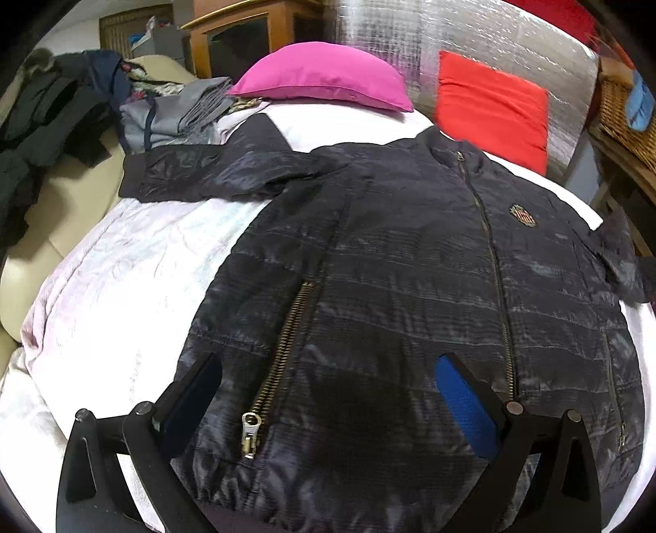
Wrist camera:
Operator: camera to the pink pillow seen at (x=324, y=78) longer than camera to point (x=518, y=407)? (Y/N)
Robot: Y.
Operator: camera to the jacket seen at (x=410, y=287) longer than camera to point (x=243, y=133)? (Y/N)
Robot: N.
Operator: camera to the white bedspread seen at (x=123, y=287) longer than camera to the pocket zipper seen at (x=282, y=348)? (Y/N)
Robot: Y.
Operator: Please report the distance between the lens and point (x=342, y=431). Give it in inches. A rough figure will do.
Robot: ~5 in.
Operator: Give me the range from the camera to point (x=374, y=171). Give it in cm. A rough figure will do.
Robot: ~32 cm.
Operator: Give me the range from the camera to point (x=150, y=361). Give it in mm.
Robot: ~170 mm.
